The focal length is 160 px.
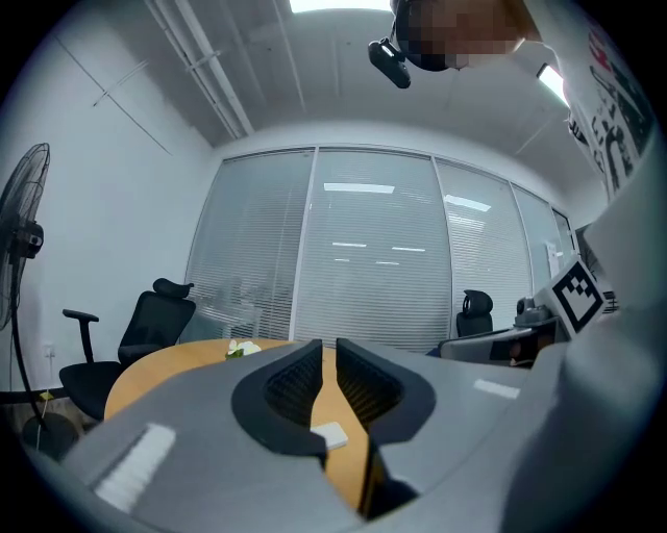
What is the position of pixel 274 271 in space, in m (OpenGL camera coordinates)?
(-0.401, -0.041, -1.091)

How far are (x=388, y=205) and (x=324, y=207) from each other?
1.603 ft

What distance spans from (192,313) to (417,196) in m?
1.881

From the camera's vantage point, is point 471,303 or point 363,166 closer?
point 471,303

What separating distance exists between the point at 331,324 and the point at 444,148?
2028mm

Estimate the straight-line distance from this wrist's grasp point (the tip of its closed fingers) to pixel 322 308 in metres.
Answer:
0.937

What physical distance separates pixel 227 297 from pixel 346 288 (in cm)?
90.5

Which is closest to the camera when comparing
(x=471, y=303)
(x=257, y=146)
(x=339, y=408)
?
(x=339, y=408)

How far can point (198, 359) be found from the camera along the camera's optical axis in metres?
0.461

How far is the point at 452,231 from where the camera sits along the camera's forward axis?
1.050 m

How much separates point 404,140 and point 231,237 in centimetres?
187.8

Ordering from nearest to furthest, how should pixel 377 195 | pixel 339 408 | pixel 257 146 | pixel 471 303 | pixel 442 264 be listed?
pixel 339 408 → pixel 471 303 → pixel 442 264 → pixel 377 195 → pixel 257 146

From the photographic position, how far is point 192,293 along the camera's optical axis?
1.106 meters

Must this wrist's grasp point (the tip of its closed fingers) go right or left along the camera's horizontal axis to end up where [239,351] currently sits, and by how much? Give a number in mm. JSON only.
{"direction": "left", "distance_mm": 274}

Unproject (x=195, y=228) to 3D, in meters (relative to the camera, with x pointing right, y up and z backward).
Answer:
(-1.299, 0.357, -1.221)

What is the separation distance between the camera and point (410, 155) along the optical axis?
3.988 ft

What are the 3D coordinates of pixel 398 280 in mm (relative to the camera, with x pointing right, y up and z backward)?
(462, -103, -1016)

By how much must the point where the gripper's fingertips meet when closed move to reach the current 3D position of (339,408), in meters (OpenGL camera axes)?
(0.017, -0.360, -0.250)

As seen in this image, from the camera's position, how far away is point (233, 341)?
1.369 feet

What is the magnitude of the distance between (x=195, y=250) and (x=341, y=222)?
133.0cm

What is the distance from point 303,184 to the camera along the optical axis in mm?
1216

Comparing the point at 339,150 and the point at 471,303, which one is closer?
the point at 471,303

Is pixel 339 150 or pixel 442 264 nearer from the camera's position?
pixel 442 264

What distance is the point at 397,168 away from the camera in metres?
1.192

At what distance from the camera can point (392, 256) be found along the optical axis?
104.9 centimetres

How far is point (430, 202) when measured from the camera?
1.110 meters

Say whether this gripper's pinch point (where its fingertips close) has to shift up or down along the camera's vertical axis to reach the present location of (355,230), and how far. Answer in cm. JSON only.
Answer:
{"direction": "up", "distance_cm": 30.4}
